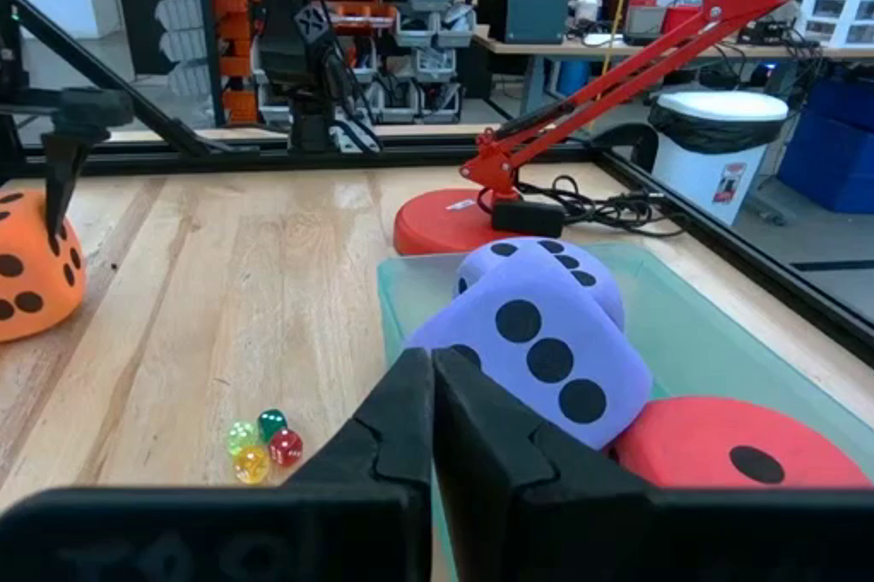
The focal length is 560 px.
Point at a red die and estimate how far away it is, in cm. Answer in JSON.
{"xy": [702, 442], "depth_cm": 20.7}
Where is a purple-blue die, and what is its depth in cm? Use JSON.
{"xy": [580, 384], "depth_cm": 20.7}
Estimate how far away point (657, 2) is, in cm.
231.7
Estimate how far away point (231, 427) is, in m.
0.322
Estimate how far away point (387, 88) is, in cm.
224.8
